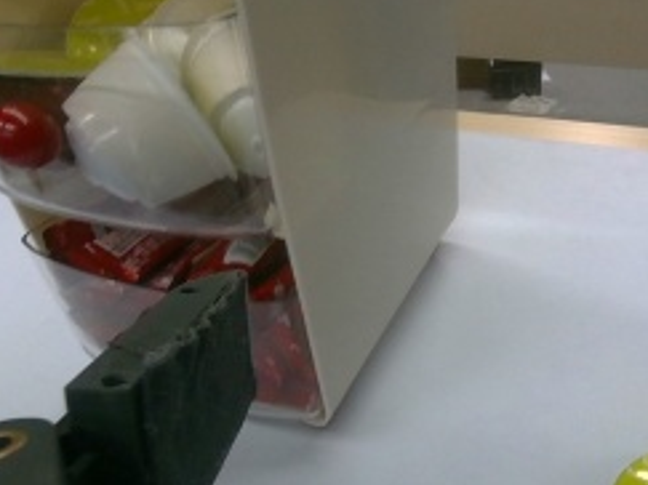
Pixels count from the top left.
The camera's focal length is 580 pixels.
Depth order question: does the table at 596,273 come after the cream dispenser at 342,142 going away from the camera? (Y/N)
Y

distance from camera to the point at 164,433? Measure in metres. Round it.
Approx. 0.07 metres

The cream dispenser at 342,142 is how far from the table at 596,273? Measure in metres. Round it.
Approx. 0.18 metres

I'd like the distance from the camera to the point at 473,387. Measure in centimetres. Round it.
Approx. 24 centimetres

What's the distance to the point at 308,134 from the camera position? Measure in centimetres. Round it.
Approx. 17 centimetres

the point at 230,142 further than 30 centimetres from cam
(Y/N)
N

